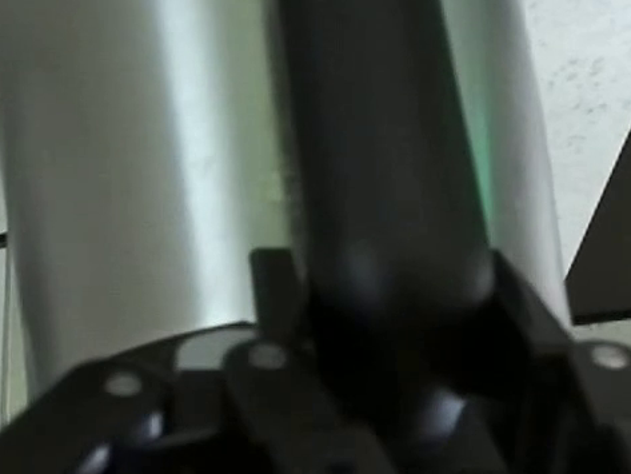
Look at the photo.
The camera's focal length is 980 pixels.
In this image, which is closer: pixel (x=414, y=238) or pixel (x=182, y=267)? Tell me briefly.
Pixel (x=414, y=238).
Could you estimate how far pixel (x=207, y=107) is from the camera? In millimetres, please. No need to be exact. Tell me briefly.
Looks like 194 mm.
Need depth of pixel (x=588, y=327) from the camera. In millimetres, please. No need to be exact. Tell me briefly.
Roughly 814 mm.
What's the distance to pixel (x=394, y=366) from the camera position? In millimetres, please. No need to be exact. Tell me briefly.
Looks like 161 mm.
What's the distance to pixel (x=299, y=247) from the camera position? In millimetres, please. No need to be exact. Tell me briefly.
185 mm or so.
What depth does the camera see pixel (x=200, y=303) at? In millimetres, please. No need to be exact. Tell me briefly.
The depth is 184 mm.
